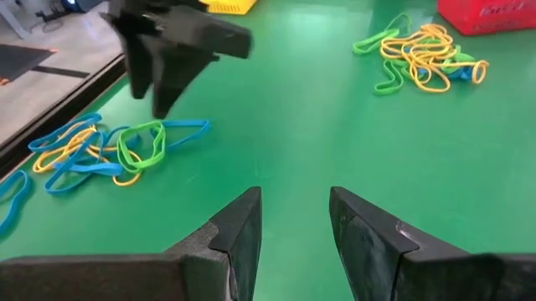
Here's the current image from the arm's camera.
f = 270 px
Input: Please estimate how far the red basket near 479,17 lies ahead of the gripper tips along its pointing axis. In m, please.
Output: 0.312 m
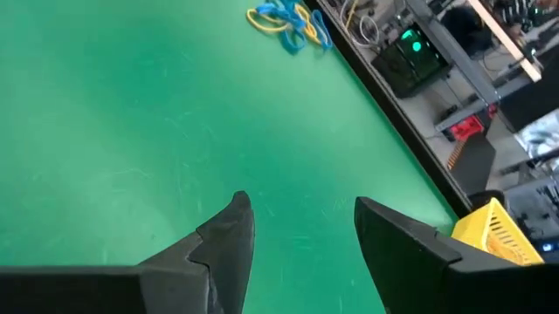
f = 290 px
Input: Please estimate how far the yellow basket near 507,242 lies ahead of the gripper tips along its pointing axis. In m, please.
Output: 0.202 m
